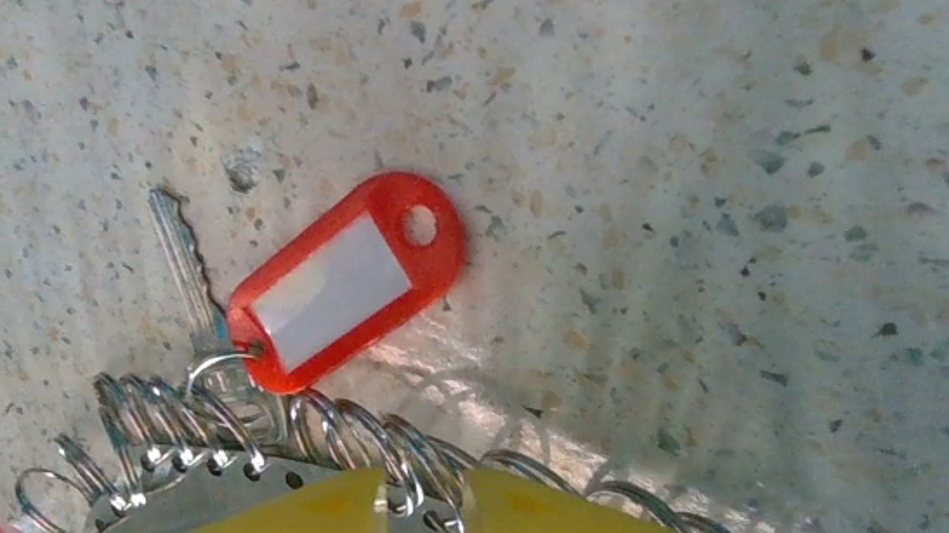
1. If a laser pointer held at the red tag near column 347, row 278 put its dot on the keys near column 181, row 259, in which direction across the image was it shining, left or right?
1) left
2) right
1
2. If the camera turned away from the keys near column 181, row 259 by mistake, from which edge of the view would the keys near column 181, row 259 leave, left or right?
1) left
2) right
1
